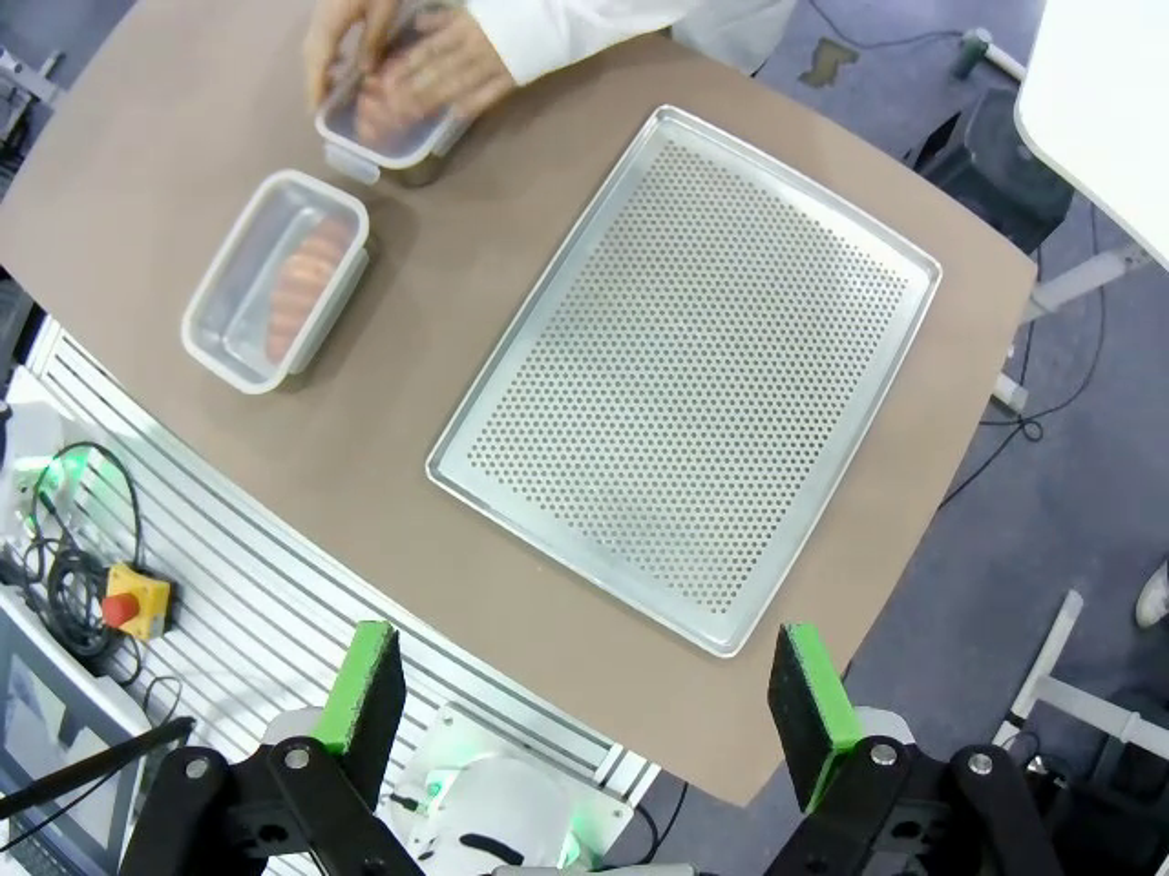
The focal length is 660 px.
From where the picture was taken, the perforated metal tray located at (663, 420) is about 55 cm away.
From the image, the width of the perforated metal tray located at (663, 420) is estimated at 31 cm.
